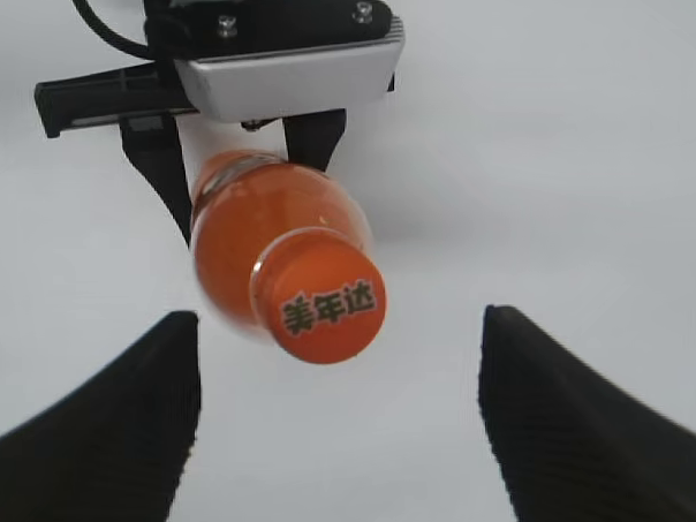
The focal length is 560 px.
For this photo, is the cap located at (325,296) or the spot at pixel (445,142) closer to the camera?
cap located at (325,296)
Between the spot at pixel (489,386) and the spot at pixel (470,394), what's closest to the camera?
spot at pixel (489,386)
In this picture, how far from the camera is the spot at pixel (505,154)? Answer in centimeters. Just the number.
38.5
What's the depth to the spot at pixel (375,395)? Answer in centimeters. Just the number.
40.1
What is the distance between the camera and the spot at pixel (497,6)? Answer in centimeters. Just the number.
36.1
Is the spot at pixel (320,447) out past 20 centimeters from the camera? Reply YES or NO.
YES.
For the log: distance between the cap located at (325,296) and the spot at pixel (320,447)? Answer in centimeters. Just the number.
29.5
